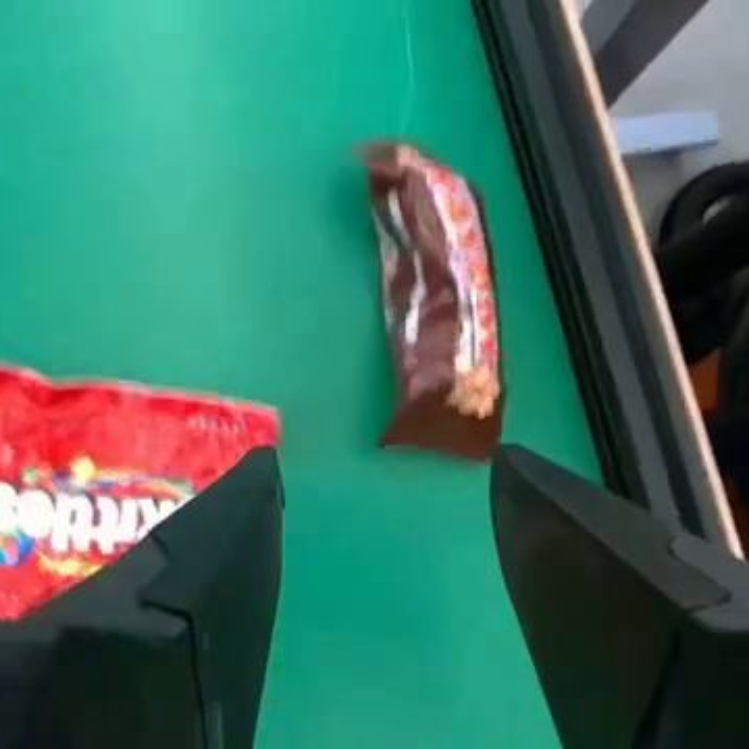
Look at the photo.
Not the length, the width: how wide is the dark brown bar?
0.030 metres
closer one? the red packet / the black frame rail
the red packet
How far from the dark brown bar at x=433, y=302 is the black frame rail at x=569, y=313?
0.054 metres
